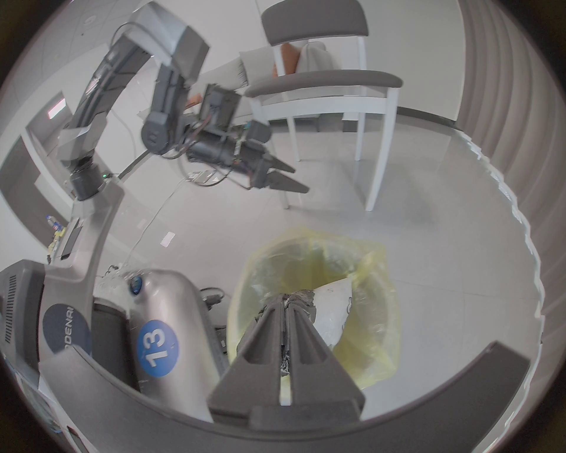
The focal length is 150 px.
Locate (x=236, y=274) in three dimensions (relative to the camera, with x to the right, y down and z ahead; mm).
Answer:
(-158, 163, 502)

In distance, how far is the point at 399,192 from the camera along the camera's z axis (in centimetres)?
56.1

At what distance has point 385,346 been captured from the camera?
0.432ft

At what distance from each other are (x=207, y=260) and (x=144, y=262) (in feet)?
1.504

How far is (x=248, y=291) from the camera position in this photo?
21.6cm

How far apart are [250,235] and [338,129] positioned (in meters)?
1.070

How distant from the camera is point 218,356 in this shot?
7.72 inches

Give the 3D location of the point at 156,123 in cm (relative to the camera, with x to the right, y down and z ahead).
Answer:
(-18.3, -15.0, 15.4)

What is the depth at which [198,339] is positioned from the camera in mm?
190

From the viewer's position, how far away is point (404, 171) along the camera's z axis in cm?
63.3

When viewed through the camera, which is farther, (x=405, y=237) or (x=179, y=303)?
(x=405, y=237)

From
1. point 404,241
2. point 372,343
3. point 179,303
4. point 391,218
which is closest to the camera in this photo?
point 372,343

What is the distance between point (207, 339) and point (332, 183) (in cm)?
70.3

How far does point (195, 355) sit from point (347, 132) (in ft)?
4.498

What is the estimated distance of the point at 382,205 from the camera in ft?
1.777

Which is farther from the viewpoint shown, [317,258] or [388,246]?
[388,246]

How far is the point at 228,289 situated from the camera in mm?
472

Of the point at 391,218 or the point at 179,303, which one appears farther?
the point at 391,218

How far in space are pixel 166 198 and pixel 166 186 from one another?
0.682 feet

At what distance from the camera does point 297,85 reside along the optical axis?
0.851ft

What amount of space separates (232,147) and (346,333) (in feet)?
1.131

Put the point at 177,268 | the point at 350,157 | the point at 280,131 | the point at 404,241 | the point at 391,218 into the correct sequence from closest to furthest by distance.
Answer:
the point at 404,241, the point at 391,218, the point at 177,268, the point at 350,157, the point at 280,131

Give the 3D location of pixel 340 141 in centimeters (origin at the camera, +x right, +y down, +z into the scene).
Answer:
(39.1, -58.3, 91.6)
